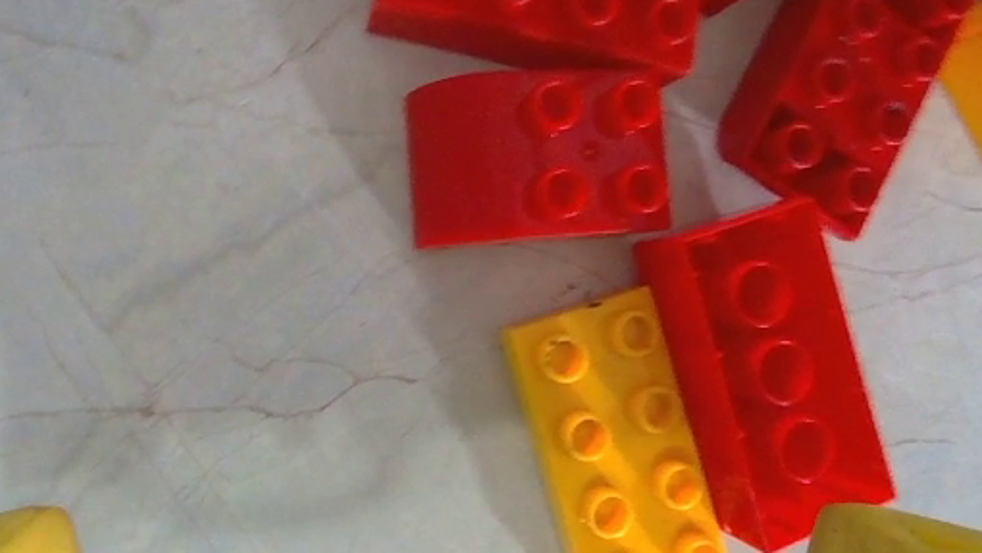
[request] Suppose a hand presses on the camera-view left side of the red brick at (769,370) and shoves it sideways; will the red brick at (769,370) go toward the gripper or away from the gripper?
[reply] away from the gripper
[request] Sliding a ruler held flat across the picture from its bottom edge upward, which of the yellow brick at (617,453) or the red brick at (769,370) does the ruler reach first?
[reply] the yellow brick
[request] If the screen darkens row by row starting at the top, which of the red brick at (769,370) or the yellow brick at (617,453) goes dark first?
[reply] the red brick
[request] Copying the photo's arrangement of the yellow brick at (617,453) and the red brick at (769,370) onto a shelf, which side would the yellow brick at (617,453) occupy, right or left?
[reply] left
